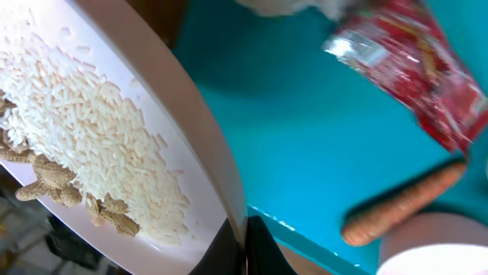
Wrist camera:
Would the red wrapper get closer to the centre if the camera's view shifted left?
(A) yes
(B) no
(B) no
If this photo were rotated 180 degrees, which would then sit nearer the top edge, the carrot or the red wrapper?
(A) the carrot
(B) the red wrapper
(A) the carrot
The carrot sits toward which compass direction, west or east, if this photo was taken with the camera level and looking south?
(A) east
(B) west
(B) west
